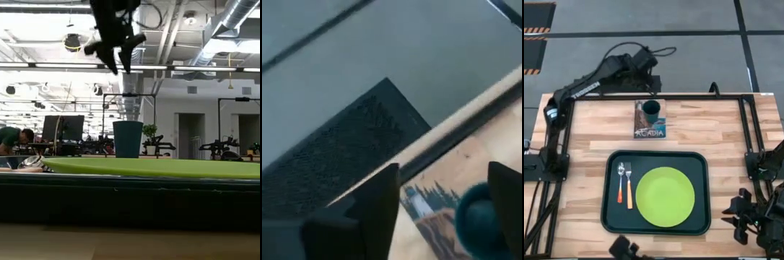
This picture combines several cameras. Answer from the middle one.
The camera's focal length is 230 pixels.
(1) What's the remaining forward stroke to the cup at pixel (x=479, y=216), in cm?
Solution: 10.0 centimeters forward.
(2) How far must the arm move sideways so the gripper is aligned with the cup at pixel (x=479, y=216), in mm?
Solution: Something like 48 millimeters to the right.
